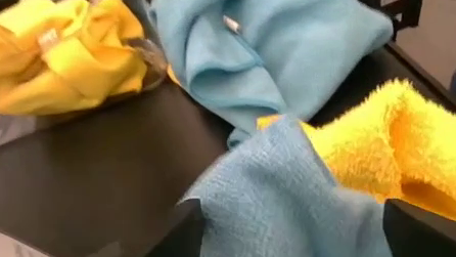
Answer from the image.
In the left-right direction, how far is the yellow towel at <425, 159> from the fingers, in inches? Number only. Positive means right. 2.4
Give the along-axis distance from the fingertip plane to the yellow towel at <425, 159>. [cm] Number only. 3.9
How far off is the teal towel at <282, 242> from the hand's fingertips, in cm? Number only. 0.9
